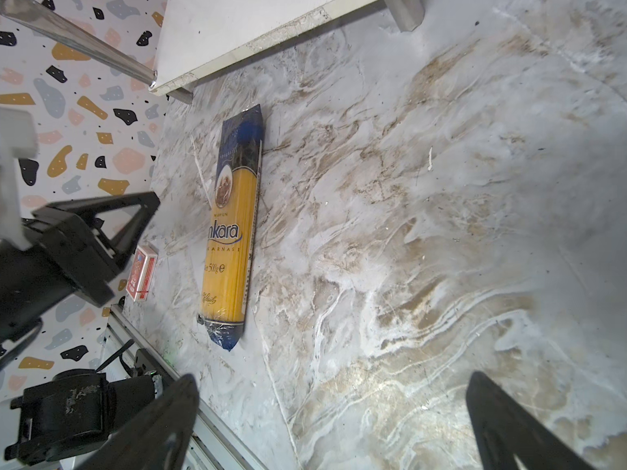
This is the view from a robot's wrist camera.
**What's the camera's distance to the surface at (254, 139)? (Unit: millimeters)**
363 mm

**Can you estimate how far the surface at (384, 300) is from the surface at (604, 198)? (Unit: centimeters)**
15.5 cm

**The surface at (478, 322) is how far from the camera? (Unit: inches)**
7.2 in

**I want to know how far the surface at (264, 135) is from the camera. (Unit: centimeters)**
37.9 cm

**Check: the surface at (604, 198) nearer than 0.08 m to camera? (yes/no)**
no

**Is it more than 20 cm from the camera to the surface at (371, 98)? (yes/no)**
yes

